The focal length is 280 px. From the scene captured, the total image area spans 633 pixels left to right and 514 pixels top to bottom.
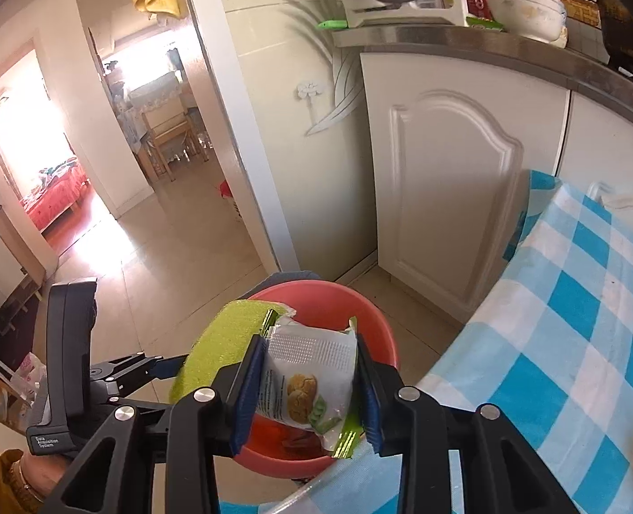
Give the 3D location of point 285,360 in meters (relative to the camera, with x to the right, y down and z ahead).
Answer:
(-0.012, 0.041, 0.104)

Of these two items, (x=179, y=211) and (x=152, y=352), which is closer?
(x=152, y=352)

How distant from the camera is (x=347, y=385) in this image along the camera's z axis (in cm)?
9.4

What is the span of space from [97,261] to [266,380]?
6.900ft

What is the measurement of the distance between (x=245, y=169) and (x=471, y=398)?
0.518m

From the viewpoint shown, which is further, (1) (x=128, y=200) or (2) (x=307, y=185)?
(1) (x=128, y=200)

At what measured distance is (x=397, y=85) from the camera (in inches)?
17.14

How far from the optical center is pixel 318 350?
104 millimetres

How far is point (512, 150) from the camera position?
33.5cm

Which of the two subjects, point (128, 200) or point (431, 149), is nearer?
point (431, 149)

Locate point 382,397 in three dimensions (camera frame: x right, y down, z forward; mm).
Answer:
(21, 43, 76)

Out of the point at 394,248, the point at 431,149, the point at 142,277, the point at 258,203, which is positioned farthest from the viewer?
the point at 142,277

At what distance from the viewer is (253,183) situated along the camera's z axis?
53.2cm

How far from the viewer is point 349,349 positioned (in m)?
0.103

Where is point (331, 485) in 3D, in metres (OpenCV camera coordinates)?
(0.010, 0.131, 0.118)

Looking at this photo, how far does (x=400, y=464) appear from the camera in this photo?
0.120 meters

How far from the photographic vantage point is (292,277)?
0.394 meters

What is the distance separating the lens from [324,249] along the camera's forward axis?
2.691ft

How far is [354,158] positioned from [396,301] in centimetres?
46.5

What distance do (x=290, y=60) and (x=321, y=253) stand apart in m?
0.541

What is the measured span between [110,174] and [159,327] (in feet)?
5.329

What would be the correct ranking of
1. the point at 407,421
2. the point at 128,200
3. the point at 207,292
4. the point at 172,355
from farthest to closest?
the point at 128,200, the point at 207,292, the point at 172,355, the point at 407,421

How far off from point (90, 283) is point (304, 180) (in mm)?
583
